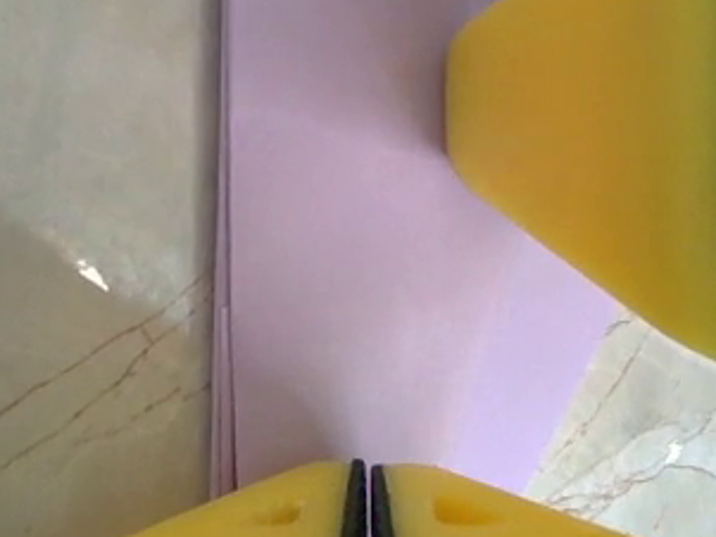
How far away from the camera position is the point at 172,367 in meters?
0.086

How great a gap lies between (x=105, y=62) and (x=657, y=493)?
0.146 m

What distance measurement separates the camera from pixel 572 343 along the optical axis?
0.142 meters

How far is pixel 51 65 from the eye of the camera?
69mm

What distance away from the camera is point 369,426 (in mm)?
110

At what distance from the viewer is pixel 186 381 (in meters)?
0.088

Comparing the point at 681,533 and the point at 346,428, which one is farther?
the point at 681,533

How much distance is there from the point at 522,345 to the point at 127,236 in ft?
0.224

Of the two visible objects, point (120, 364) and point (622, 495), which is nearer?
point (120, 364)

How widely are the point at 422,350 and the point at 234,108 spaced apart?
43 mm

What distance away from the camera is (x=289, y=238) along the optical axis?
93 mm

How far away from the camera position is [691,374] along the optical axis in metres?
0.181

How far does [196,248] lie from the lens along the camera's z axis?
85mm

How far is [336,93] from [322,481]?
0.037 metres

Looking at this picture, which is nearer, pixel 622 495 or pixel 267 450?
pixel 267 450

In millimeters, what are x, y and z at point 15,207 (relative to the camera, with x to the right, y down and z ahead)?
(-26, -5, 71)

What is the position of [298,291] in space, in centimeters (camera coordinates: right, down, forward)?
(-0.6, 0.2, 9.6)

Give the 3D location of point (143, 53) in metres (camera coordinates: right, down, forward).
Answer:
(-0.018, -0.018, 0.075)

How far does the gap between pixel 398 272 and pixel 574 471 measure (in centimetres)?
6.3

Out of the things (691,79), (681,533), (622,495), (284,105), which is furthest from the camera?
(681,533)

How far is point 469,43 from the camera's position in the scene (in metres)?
0.094

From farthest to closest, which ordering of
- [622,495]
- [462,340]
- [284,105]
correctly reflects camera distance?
[622,495]
[462,340]
[284,105]

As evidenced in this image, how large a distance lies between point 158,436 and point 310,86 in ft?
0.117
